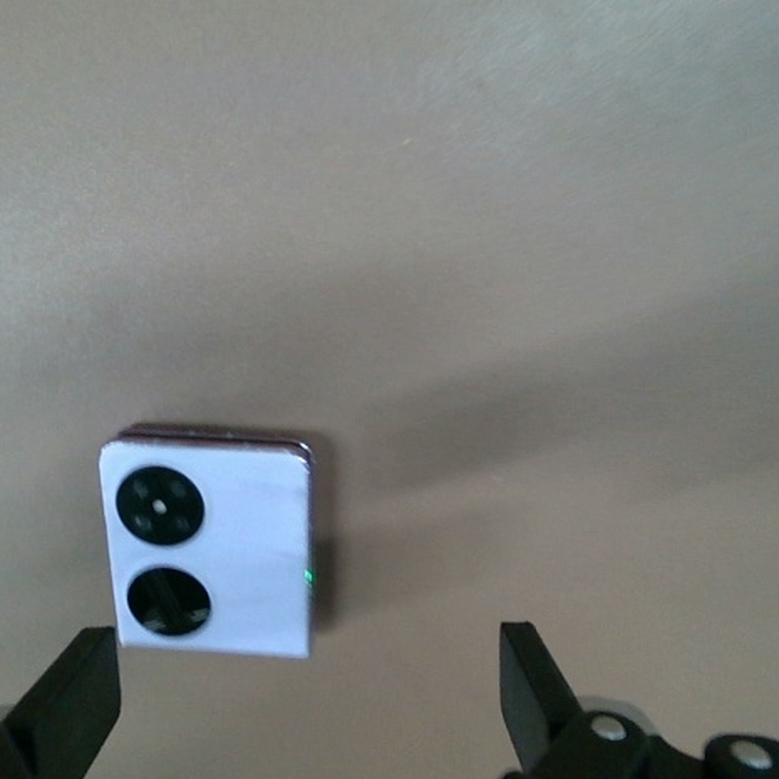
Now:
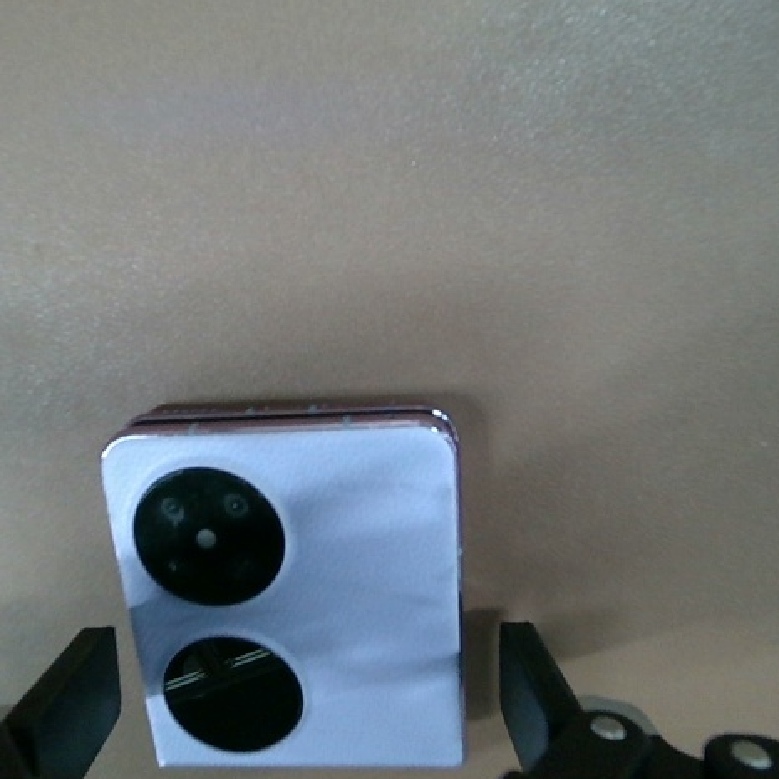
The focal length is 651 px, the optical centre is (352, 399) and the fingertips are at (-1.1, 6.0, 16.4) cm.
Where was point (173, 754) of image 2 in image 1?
[130, 637]
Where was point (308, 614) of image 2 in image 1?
[218, 558]
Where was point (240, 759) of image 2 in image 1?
[172, 643]
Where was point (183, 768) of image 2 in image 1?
[137, 648]
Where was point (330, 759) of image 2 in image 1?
[227, 647]
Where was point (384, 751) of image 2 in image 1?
[260, 644]
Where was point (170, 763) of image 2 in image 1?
[128, 643]
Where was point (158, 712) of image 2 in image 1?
[122, 609]
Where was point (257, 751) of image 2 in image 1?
[182, 638]
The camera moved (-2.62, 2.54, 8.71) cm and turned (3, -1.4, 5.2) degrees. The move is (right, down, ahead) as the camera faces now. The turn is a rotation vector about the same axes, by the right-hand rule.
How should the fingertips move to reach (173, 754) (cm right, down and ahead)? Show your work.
In image 1: (130, 637)
Lens distortion: small
Without the rotation = (130, 637) rotated by (-3, 1.4, -5.2) degrees = (167, 693)
Parallax in y = 693 - 754 = -61 px
Pixels from centre = 693 - 399 = 294 px
Depth = (focal length · move down - pixels from centre · move ahead) / parallax = (651 · 2.54 - 294 · 8.71) / (-61) = (1653.54 - 2560.74) / (-61) = -907.2 / (-61) = 14.9 cm
Right of the camera = (x - centre x) · depth / focal length = (173 - 352) · 14.9 / 651 = -4.1 cm
Down from the camera = (y - centre y) · depth / focal length = (754 - 399) · 14.9 / 651 = 8.1 cm
Offset = (right, down, depth) - fingertips = (-4.1, 8.1, 14.9) - (-1.1, 6.0, 16.4) = (-3.0, 2.1, -1.5) cm
Would closing now pinch that exact spot? no
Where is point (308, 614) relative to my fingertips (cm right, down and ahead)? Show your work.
In image 1: (218, 558)
Lens distortion: small
Without the rotation = (218, 558) rotated by (-3, 1.4, -5.2) degrees = (249, 605)
Parallax in x = 249 - 308 = -59 px
Pixels from centre = 249 - 352 = -103 px
Depth = (focal length · move right - pixels from centre · move ahead) / parallax = (651 · (-2.62) - (-103) · 8.71) / (-59) = (-1705.62 - (-897.13)) / (-59) = -808.49 / (-59) = 13.7 cm
Right of the camera = (x - centre x) · depth / focal length = (308 - 352) · 13.7 / 651 = -0.9 cm
Down from the camera = (y - centre y) · depth / focal length = (614 - 399) · 13.7 / 651 = 4.5 cm
Offset = (right, down, depth) - fingertips = (-0.9, 4.5, 13.7) - (-1.1, 6.0, 16.4) = (0.2, -1.5, -2.7) cm
Would closing now pinch that exact spot? maybe
